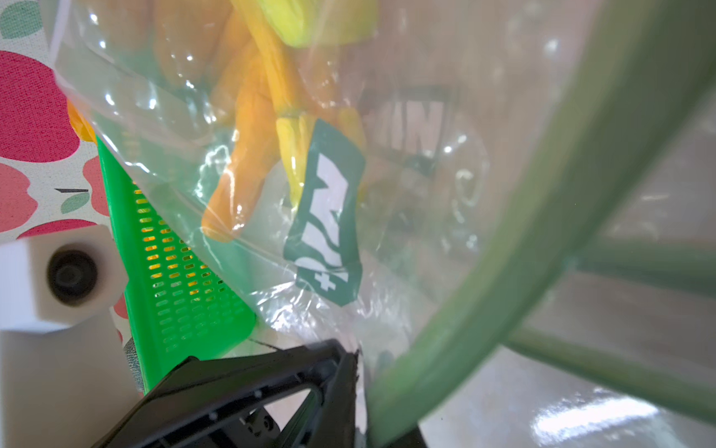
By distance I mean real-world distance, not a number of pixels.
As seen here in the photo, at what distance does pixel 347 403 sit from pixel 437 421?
0.300ft

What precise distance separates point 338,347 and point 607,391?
0.09 m

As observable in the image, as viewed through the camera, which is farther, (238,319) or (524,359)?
(238,319)

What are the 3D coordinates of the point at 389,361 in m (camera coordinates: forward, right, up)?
(0.152, 0.017, -0.068)

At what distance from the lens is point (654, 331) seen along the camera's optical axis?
75 mm

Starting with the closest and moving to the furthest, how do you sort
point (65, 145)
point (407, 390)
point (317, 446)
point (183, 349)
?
point (317, 446) < point (407, 390) < point (183, 349) < point (65, 145)

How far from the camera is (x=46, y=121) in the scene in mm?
459

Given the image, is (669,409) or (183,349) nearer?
(669,409)

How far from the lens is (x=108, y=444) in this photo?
83 millimetres

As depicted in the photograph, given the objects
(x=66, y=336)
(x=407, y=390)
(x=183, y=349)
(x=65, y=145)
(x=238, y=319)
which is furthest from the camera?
(x=65, y=145)

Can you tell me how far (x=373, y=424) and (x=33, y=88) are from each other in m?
0.65

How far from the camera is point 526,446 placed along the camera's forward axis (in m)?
0.11

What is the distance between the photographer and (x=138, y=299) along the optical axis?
0.713 feet

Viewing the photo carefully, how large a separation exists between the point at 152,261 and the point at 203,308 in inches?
2.34

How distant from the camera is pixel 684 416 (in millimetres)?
74

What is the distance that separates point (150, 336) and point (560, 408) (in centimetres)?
26.5

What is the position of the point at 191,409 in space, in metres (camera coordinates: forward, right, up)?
(0.089, -0.051, -0.053)

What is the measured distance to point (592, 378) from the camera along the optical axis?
88 mm

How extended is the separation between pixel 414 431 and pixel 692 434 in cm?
7.5

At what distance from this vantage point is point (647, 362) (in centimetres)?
7.8

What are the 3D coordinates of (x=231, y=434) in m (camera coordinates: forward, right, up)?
(0.102, -0.045, -0.069)

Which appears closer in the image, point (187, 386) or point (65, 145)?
point (187, 386)

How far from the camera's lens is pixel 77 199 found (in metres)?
0.58
